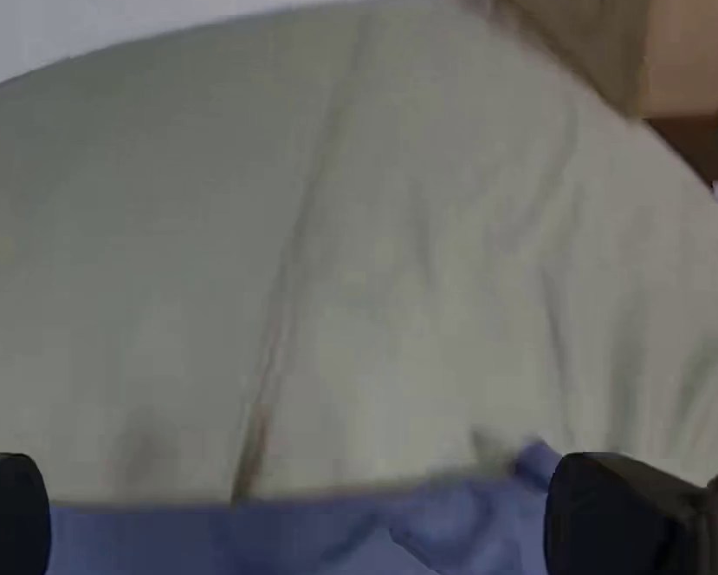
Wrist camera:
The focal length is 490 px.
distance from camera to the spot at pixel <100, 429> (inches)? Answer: Its depth is about 13.4 inches.
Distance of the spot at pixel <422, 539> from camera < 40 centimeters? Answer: yes
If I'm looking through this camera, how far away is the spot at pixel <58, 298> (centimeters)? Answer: Somewhere near 43.2 centimeters.
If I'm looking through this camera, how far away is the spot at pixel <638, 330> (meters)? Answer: Depth: 0.372 meters.
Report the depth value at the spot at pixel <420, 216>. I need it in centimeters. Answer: Maybe 47.4 centimeters.
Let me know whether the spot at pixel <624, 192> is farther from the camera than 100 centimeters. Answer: no
